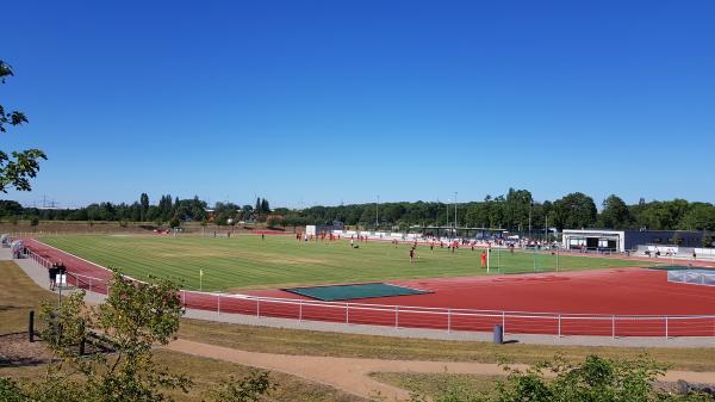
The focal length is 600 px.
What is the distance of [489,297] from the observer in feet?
125

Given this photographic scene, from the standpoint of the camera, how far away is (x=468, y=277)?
163 feet

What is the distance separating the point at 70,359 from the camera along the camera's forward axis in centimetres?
877

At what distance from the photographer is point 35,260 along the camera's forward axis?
189 feet

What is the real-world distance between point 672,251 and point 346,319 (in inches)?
2575

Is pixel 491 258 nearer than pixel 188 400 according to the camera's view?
No

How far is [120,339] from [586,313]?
29098 mm

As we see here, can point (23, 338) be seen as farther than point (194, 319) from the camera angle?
No

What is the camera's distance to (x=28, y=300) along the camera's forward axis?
33.1m

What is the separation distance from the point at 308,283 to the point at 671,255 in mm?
55394

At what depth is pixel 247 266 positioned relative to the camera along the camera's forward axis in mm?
55250

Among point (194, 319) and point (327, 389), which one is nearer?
point (327, 389)

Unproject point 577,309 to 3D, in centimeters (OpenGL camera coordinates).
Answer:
(1246, -615, -3416)

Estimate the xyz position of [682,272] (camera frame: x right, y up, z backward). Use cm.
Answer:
(2640, -581, -4900)

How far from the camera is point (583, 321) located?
2953 centimetres

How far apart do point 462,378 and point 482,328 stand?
9668 mm

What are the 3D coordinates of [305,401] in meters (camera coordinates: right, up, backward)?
(-1.37, -5.27, -15.88)

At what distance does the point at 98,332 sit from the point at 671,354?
22.2 m

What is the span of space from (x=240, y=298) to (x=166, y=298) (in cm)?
2092

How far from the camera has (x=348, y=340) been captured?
23797 millimetres

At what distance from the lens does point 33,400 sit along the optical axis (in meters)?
7.96

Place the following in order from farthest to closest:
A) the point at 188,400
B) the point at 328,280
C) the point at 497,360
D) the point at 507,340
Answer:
the point at 328,280
the point at 507,340
the point at 497,360
the point at 188,400

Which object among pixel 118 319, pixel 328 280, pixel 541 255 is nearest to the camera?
pixel 118 319
